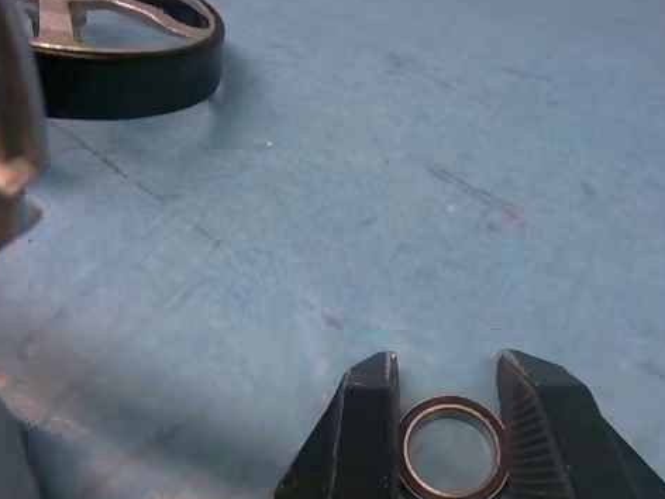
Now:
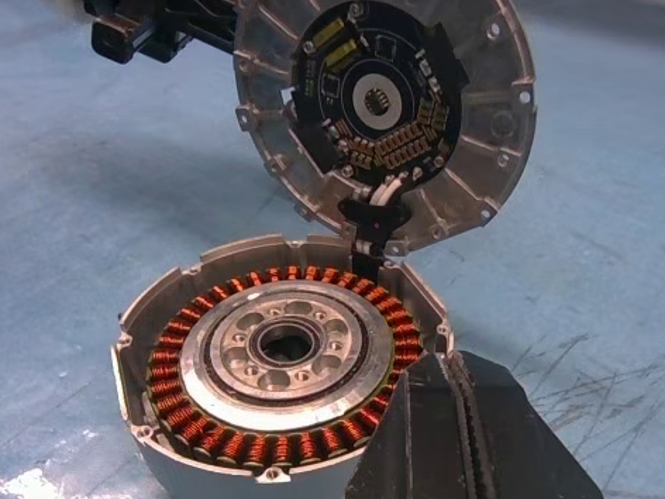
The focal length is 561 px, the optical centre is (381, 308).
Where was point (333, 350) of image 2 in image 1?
out of view
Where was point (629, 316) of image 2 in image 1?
[522, 340]
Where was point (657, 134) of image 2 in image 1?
out of view
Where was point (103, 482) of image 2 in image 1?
out of view
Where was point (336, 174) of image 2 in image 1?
out of view
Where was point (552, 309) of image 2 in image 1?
[379, 339]
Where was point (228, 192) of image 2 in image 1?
out of view
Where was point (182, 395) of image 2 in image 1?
out of view
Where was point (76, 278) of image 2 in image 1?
out of view
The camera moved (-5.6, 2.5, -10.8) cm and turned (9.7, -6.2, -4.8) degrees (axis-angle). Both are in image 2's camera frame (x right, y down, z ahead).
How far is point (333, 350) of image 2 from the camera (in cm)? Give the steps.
Same point in image 1: out of view, so can't triangulate
Depth by eye ≈ 16.0 cm
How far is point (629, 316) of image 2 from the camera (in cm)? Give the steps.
Same point in image 1: (522, 340)
Lens distortion: small
With the camera's turn undone = (522, 340) rotated by (-9.7, 6.2, 4.8) degrees = (586, 455)
Parallax in y = 455 − 316 = 139 px
Pixels from centre = 455 − 308 = 147 px
Depth = (focal length × move down − pixels from centre × move ahead) / parallax = (561 × 2.5 − 147 × (-10.8)) / 139 = (1402.5 − (-1587.6)) / 139 = 2990.1 / 139 = 21.5 cm
